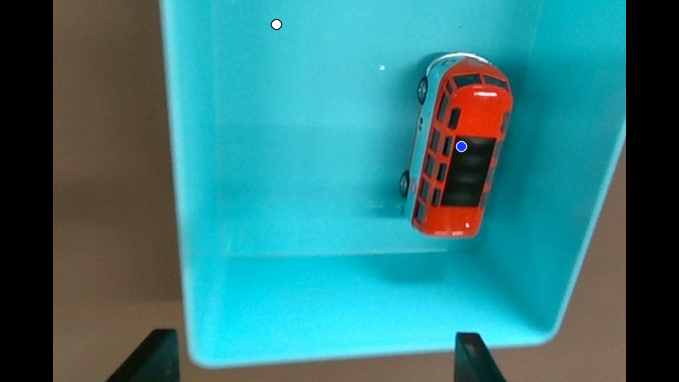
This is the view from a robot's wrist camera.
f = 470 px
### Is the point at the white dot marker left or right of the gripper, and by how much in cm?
left by 3.5 centimeters

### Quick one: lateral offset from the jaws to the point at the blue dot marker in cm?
right by 8.2 centimeters

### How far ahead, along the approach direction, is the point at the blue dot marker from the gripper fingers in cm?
14.3 centimeters

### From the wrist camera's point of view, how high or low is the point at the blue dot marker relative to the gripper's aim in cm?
up by 5.9 centimeters

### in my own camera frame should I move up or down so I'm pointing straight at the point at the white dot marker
up

